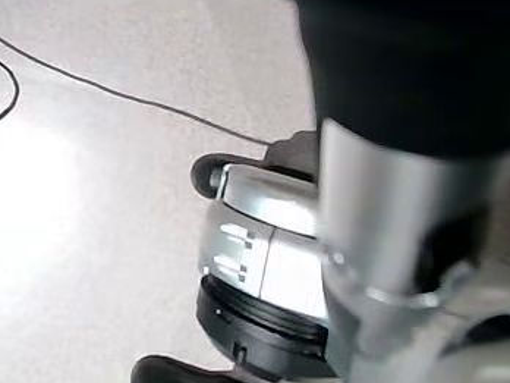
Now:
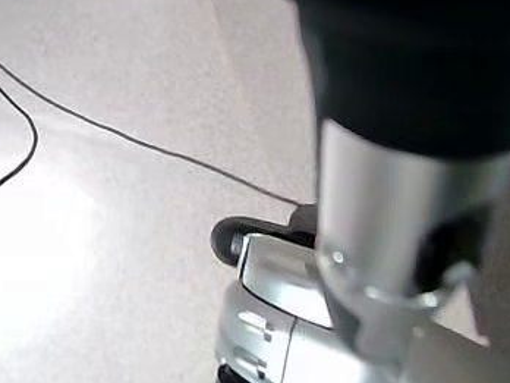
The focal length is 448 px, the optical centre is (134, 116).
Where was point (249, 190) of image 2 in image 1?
[227, 132]
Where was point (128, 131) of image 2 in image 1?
[108, 81]
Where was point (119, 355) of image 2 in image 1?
[106, 287]
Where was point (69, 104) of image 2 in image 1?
[48, 58]
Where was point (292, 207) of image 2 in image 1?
[268, 146]
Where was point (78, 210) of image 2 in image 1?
[61, 156]
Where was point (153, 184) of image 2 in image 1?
[133, 128]
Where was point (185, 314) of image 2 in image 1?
[167, 247]
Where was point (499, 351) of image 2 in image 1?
hidden
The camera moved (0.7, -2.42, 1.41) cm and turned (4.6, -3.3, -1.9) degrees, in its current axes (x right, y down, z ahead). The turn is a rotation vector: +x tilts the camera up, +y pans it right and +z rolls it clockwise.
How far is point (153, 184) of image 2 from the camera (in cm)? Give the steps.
Match in image 1: (133, 128)
Lens distortion: small
Without the rotation = (133, 128) rotated by (-4.6, 3.3, 1.9) degrees = (158, 165)
Shift in y = 165 - 184 = -19 px
Pixels from centre = 165 - 116 = 49 px
Depth = (focal length · move down - pixels from centre · move ahead) / shift = (448 · (-2.42) - 49 · 1.41) / (-19) = (-1084.16 - 69.09) / (-19) = -1153.25 / (-19) = 60.7 cm
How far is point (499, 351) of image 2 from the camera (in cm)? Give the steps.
Match in image 1: hidden, so can't triangulate
Estimated depth ≈ 49.9 cm
